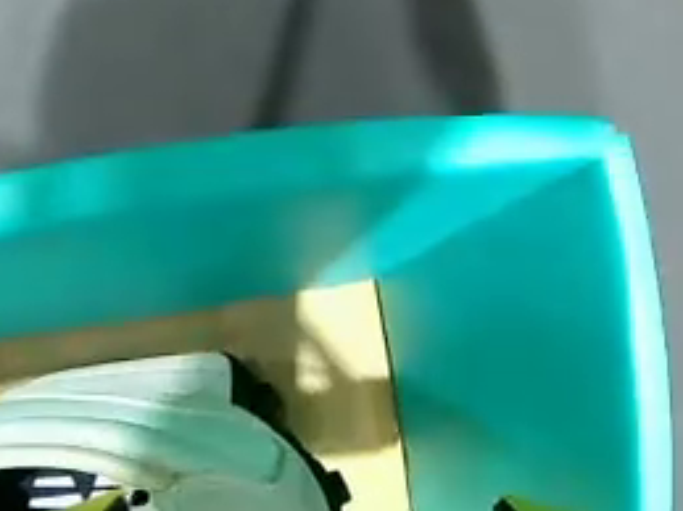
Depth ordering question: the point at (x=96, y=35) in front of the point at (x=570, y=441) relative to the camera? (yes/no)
no
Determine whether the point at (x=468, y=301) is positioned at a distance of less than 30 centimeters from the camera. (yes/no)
yes
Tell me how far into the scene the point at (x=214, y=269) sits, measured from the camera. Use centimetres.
around 13.0 centimeters
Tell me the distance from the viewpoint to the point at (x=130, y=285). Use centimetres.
around 12.6 centimeters
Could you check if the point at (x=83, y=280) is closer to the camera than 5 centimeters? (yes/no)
no
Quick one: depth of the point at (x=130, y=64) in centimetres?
around 20.6 centimeters
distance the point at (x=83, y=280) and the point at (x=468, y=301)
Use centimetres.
around 9.5 centimeters
